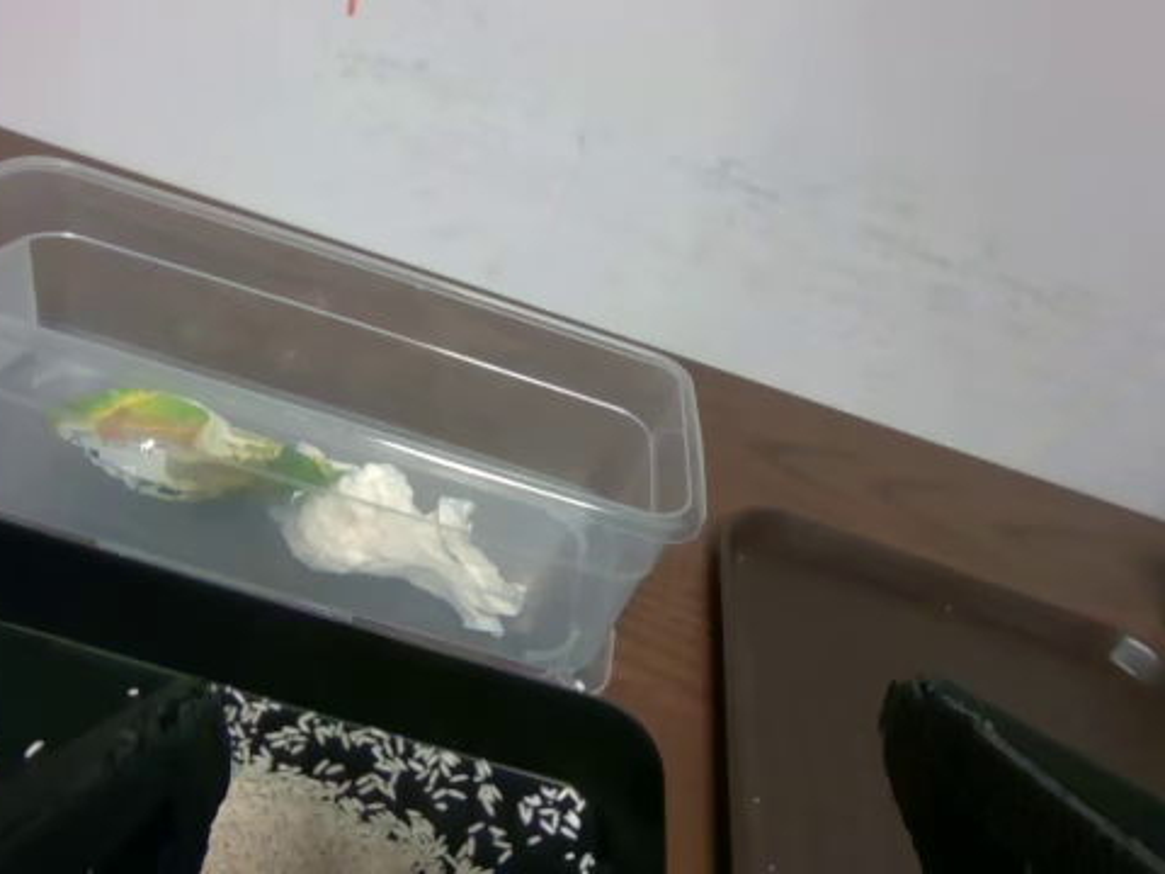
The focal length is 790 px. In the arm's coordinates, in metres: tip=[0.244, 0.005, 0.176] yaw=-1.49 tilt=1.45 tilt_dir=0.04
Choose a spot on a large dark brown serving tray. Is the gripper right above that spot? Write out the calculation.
Large dark brown serving tray: pixel (850, 617)
Going straight down, the gripper lands: below the picture
Gap right in the picture ≈ 0.227 m
Gap up in the picture ≈ 0.238 m
Picture right, in the arm's axes = (cos(yaw), sin(yaw)) = (cos(-1.49), sin(-1.49)) = (0.081, -0.997)
Picture up, in the arm's axes = (-sin(yaw), cos(yaw)) = (0.997, 0.081)
Move = gap right × picture right + gap up × picture up = 0.227 × (0.081, -0.997) + 0.238 × (0.997, 0.081) = (0.256, -0.207) m
Target = tip + move = (0.244, 0.005) + (0.256, -0.207) = (0.500, -0.202) m
Length of the move = √(0.256² + (-0.207)²) = 0.329 m
Lined up (within 0.02 m)? 0.329 ≥ 0.02, so no
